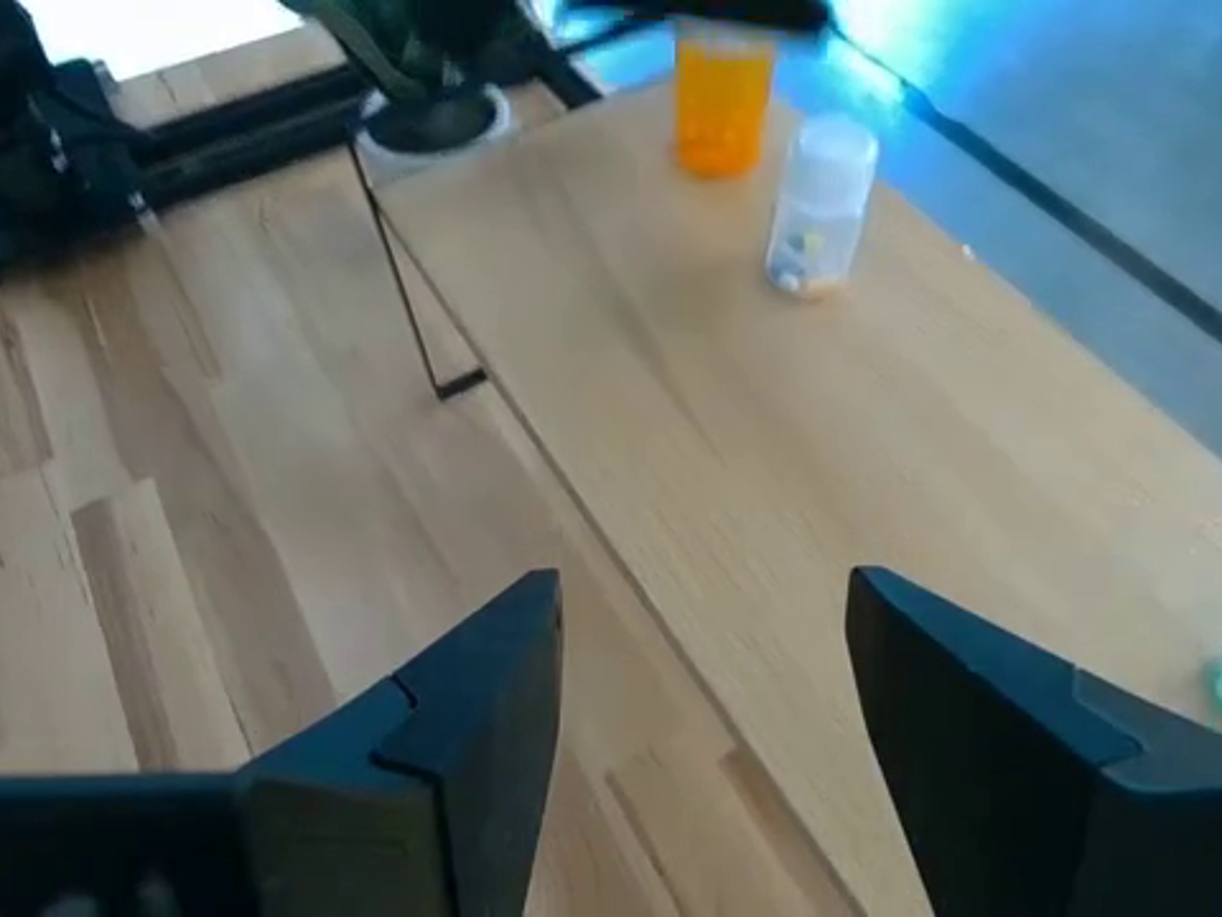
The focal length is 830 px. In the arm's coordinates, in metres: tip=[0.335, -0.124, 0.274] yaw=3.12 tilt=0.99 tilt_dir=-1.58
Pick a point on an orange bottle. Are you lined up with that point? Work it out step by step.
Orange bottle: at (721, 100)
Where the gripper would land if lowered vertically: (676, 909)
Gap right in the picture ~ 0.022 m
Gap up in the picture ~ 0.270 m
Picture right, in the arm's axes = (cos(yaw), sin(yaw)) = (cos(3.12), sin(3.12)) = (-1.000, 0.022)
Picture up, in the arm's axes = (-sin(yaw), cos(yaw)) = (-0.022, -1.000)
Move = gap right * picture right + gap up * picture up = 0.022 * (-1.000, 0.022) + 0.270 * (-0.022, -1.000) = (-0.028, -0.270) m
New position = tip + move = (0.335, -0.124) + (-0.028, -0.270) = (0.307, -0.394) m
Distance to move = sqrt((-0.028)**2 + (-0.270)**2) = 0.271 m
Lined up (within 0.02 m)? 0.271 >= 0.02, so no
